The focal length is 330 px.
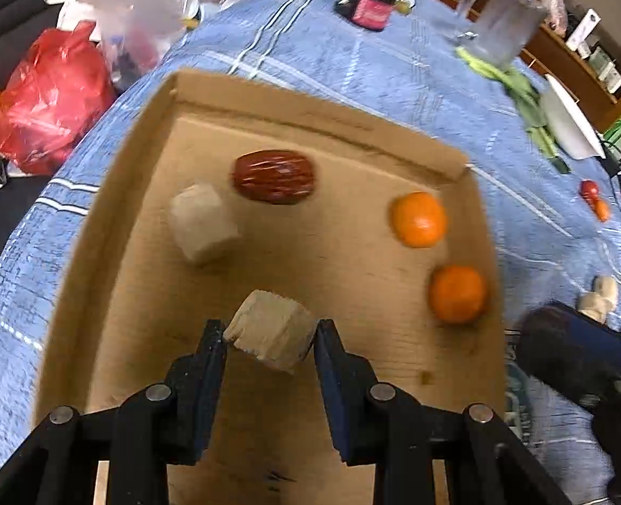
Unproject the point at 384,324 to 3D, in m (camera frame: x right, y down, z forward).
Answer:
(0.041, 0.038, 0.172)

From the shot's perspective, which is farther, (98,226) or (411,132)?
(411,132)

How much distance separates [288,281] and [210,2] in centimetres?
85.8

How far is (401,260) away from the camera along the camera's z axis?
0.634 feet

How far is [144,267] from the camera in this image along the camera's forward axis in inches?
5.58

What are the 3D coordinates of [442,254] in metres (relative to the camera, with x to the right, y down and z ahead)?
(0.089, 0.002, 0.208)

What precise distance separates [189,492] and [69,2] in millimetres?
912

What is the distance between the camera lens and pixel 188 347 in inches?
5.29

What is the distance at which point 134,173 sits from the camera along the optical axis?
14.0 cm

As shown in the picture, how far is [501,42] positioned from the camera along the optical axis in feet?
1.100

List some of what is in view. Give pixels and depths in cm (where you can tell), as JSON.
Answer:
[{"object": "red bag", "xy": [52, 101], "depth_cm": 35.2}, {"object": "cardboard tray", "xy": [315, 123], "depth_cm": 18.9}, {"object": "glass pitcher", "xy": [503, 23]}, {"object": "beige chunk", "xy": [272, 330], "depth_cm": 10.6}, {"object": "jar", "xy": [372, 7], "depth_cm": 29.5}, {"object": "red date", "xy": [275, 177], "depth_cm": 16.3}]

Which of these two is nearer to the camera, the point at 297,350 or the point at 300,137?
the point at 297,350

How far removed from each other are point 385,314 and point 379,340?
0.015m

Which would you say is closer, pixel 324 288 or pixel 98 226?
pixel 98 226

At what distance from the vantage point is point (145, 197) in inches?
6.15

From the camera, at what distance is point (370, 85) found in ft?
0.841

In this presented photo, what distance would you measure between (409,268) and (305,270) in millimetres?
67

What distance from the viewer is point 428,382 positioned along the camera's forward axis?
168 millimetres
